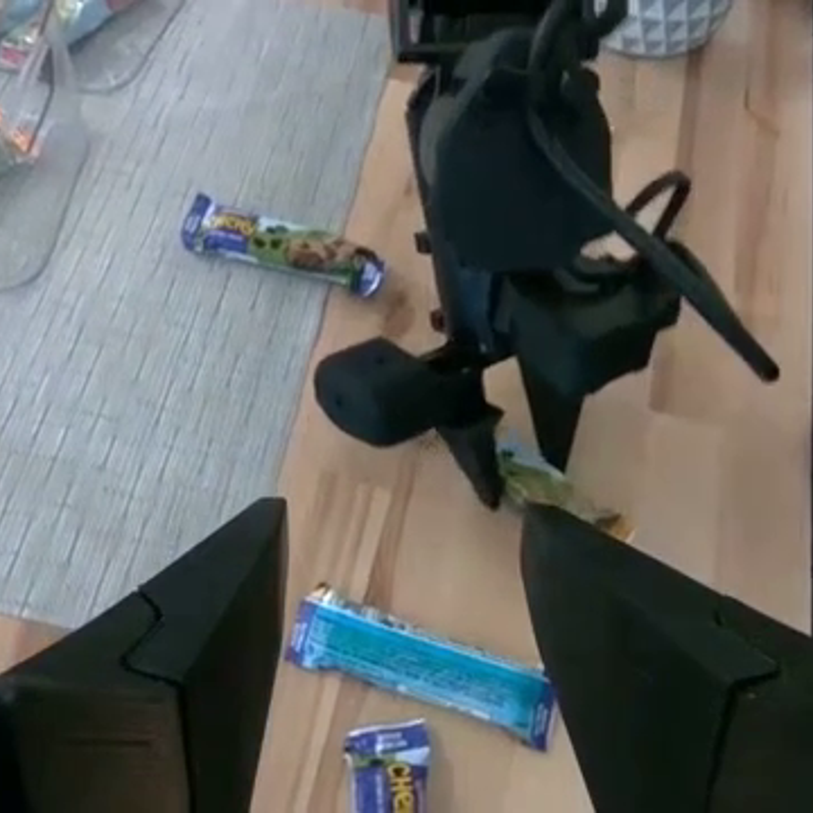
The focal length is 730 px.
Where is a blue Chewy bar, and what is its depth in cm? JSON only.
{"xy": [387, 748], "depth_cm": 34.7}
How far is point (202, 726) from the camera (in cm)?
6.0
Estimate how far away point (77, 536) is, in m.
0.395
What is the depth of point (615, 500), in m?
0.407
